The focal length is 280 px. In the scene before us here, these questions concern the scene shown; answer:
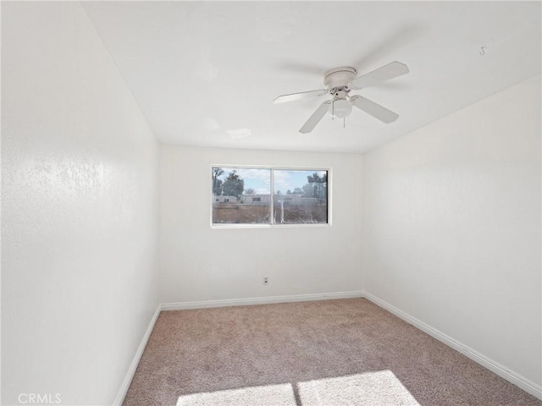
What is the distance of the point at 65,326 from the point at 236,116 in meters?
2.02

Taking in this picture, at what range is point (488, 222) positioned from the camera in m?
2.34

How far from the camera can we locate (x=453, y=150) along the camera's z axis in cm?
268

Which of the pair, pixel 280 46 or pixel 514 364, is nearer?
pixel 280 46

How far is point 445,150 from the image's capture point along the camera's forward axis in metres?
2.76

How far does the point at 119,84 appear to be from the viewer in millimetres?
1851

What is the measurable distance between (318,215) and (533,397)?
2816mm

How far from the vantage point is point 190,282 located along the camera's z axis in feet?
12.4

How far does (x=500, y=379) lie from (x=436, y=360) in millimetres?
428

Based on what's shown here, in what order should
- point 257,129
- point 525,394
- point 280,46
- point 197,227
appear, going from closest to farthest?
1. point 280,46
2. point 525,394
3. point 257,129
4. point 197,227

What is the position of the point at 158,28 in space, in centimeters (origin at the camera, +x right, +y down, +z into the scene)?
(-55, -85, 139)

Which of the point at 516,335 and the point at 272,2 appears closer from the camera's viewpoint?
the point at 272,2

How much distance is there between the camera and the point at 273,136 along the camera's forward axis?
3.29 meters

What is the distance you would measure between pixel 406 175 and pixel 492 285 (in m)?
1.44

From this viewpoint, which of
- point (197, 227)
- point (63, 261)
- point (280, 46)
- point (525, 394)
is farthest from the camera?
point (197, 227)

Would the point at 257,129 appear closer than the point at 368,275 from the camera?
Yes

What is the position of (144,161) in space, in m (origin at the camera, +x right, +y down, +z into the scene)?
(-1.21, -0.39, 2.72)

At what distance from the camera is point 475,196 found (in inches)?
96.7

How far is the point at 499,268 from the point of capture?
2.26 m

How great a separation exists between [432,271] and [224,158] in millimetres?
2811

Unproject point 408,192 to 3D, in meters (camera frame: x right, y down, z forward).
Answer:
(1.60, -0.12, 3.30)

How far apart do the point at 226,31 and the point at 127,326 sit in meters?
2.07

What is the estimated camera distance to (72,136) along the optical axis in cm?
119
